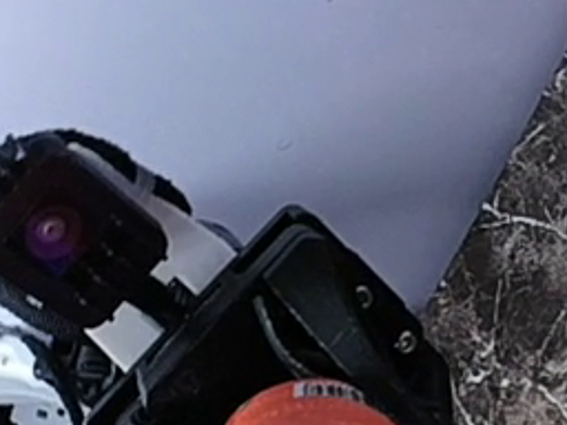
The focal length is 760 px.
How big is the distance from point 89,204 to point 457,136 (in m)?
0.584

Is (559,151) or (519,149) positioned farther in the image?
(519,149)

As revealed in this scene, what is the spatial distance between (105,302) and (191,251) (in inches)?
1.66

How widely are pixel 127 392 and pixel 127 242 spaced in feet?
0.199

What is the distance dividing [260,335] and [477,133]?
0.556 meters

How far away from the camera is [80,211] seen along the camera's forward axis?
18.3 cm

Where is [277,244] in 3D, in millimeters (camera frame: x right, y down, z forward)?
(-2, 9, 218)

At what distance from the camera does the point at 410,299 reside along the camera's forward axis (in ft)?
2.519

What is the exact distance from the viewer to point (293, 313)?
0.675 feet

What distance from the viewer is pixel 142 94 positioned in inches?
26.18

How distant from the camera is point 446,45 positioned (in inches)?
27.34

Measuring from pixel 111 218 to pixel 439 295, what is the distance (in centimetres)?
55.9

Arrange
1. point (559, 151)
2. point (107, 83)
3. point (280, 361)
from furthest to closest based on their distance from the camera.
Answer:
point (107, 83) → point (559, 151) → point (280, 361)

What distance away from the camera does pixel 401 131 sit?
0.712 metres

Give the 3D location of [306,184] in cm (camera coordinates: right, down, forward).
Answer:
(2.2, -2.6, 71.3)

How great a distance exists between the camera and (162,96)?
669mm

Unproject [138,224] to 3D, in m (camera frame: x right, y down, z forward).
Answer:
(-0.037, 0.003, 0.193)

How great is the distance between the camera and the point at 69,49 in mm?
643

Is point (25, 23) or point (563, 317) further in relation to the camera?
point (25, 23)

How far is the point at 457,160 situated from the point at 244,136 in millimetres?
210

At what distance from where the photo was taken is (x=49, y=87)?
25.53 inches

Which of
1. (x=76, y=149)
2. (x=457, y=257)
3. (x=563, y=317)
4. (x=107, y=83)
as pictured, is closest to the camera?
(x=76, y=149)
